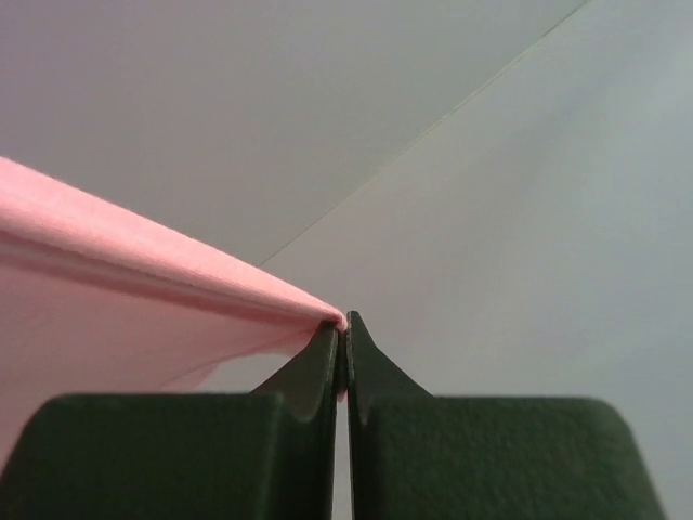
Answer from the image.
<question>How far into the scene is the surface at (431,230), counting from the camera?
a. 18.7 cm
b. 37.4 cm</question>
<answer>b</answer>
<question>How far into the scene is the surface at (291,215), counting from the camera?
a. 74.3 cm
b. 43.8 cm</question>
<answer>b</answer>
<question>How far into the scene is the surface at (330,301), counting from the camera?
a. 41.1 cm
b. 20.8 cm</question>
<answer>a</answer>
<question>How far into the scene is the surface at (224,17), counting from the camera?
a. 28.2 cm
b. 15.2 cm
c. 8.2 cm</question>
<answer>a</answer>
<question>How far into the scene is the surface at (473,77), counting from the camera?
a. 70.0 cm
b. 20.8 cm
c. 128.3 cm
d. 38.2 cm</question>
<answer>d</answer>
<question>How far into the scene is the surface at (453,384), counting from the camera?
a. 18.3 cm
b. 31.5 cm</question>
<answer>b</answer>
